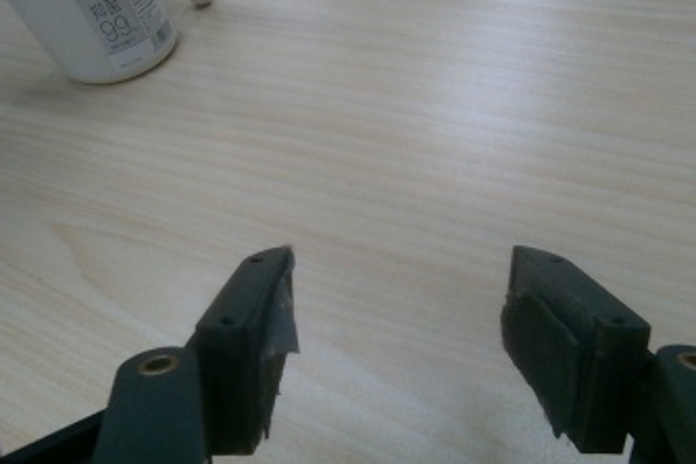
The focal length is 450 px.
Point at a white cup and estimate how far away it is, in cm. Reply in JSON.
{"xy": [107, 38], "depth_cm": 23.0}
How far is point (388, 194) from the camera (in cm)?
18.4
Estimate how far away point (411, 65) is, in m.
0.232
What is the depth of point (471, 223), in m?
0.171
